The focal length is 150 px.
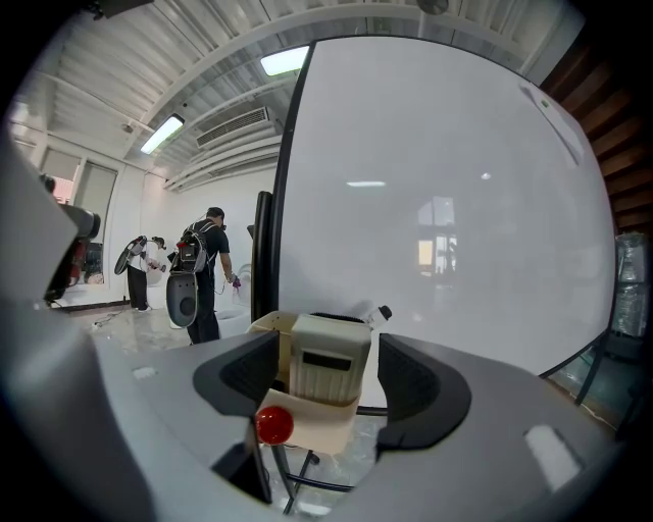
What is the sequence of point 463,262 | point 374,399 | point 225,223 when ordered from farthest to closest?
point 225,223 → point 374,399 → point 463,262

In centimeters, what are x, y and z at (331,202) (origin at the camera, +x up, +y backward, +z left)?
(7.3, -19.3, -0.3)

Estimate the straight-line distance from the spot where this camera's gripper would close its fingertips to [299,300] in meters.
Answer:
0.098

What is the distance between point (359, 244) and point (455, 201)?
0.142 metres

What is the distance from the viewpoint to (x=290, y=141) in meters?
0.205

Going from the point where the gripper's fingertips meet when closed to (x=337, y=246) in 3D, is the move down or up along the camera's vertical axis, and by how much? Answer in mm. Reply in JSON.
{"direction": "up", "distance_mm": 69}

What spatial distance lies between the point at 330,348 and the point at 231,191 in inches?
113.67

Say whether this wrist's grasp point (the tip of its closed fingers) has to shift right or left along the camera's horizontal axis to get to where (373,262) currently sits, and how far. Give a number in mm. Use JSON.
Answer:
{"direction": "right", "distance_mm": 62}

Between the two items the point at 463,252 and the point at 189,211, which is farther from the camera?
the point at 189,211

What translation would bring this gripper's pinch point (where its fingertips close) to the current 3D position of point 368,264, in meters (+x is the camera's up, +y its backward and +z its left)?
(0.046, -0.077, -0.056)

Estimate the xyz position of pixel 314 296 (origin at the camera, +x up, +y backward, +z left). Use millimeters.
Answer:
(-48, -195, 18)

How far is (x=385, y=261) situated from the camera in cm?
17.9

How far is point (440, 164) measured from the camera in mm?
164

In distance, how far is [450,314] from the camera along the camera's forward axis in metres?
0.161

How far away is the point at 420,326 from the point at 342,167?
0.762 ft

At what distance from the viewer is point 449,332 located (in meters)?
0.161

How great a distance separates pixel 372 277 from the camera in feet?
0.597

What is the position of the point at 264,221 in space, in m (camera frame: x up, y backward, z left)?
(0.052, -0.203, 0.089)

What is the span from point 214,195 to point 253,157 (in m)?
1.072

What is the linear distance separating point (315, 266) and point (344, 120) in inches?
8.91

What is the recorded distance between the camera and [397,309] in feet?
0.576

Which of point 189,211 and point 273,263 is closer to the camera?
point 273,263

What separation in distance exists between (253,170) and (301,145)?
8.315 feet

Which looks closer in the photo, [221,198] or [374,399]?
[374,399]

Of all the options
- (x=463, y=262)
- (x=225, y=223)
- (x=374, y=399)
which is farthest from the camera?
(x=225, y=223)

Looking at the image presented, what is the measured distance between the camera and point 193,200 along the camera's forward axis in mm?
2327

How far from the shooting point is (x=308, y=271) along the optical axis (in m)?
0.197
